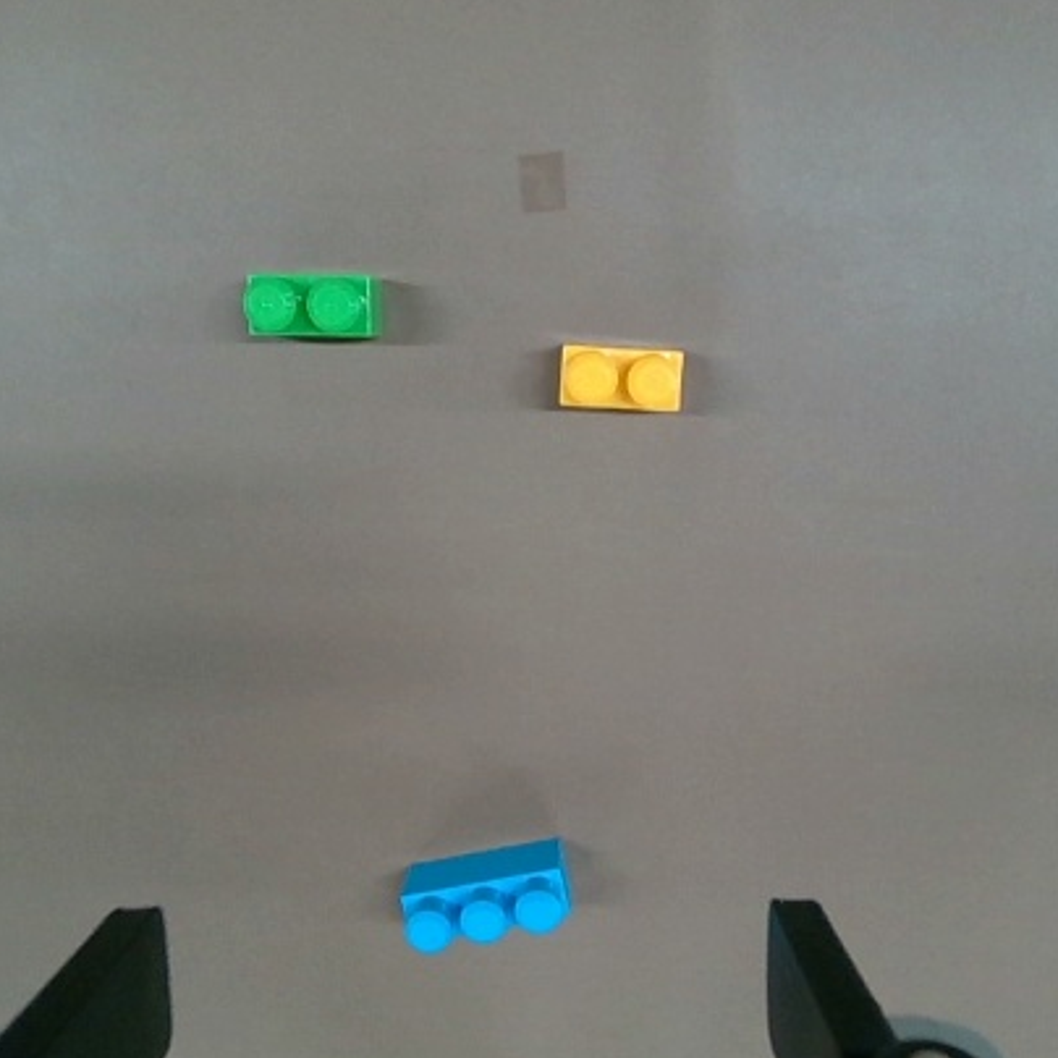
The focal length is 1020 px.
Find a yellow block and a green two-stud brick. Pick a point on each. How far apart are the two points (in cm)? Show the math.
Yellow block: pixel (621, 375), depth ≈ 52.4 cm
Green two-stud brick: pixel (312, 307), depth ≈ 50.5 cm
Difference in the image plane ≈ 15.8 cm
Depth difference = 52.4 − 50.5 = 1.9 cm
Straight-line distance = √(difference in the image plane² + depth difference²) = √(15.8² + 1.9²) = 15.9 cm
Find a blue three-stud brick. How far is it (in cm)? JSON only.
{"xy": [491, 894], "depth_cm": 58.4}
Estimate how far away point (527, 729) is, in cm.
60.1
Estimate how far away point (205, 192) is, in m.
0.54
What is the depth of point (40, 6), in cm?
52.4
